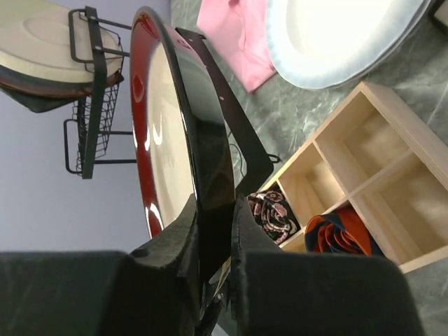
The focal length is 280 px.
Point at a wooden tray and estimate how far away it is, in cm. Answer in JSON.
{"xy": [374, 159], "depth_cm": 30.1}
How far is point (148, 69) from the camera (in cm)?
21.8
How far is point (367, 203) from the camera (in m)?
0.274
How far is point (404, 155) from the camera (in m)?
0.228
